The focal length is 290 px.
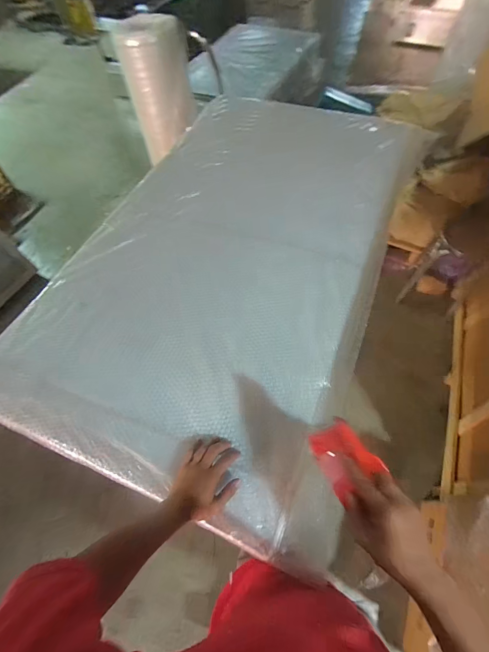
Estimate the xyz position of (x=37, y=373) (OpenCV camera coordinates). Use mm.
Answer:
(-510, 123, 685)

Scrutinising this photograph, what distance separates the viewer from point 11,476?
40.51 inches

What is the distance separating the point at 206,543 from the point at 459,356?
5.103ft

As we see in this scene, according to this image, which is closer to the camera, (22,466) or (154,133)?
(22,466)

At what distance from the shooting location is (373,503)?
0.371 m

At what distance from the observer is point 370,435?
1409 millimetres

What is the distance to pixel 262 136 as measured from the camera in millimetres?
1186

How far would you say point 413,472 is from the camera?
52.60 inches

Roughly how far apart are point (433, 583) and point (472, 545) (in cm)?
79.7

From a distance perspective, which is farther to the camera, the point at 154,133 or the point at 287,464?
the point at 154,133

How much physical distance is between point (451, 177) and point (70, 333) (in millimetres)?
2047

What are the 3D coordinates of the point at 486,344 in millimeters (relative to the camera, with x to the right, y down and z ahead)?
(1127, 99, 1360)

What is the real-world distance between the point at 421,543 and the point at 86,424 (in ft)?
2.026

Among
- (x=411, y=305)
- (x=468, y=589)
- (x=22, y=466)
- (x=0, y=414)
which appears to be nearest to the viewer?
(x=0, y=414)

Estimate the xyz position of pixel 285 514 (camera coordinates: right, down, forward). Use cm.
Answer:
(7.6, 35.4, 50.1)

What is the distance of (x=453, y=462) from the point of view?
1.220m

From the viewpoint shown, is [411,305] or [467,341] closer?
[467,341]

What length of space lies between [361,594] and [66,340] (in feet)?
4.818

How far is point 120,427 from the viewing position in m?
0.586

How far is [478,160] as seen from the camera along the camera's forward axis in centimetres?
165.4

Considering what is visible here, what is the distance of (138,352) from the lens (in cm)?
70.2

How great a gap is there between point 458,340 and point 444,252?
1.562ft

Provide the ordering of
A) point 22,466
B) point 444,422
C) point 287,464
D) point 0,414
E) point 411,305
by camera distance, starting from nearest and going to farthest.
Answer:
point 287,464 → point 0,414 → point 22,466 → point 444,422 → point 411,305
